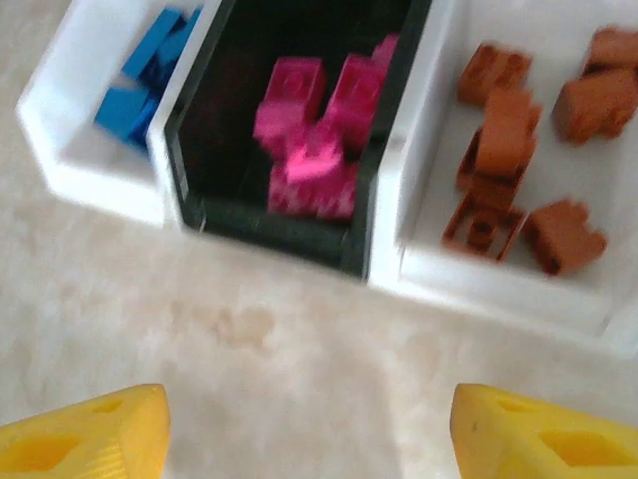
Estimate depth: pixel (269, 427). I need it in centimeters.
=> 25.1 cm
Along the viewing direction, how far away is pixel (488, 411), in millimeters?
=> 77 mm
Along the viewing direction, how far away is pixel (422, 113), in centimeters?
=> 19.8 cm
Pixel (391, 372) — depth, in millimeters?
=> 242 mm
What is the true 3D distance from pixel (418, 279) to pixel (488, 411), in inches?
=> 5.5 in
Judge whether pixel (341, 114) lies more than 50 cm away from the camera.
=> no
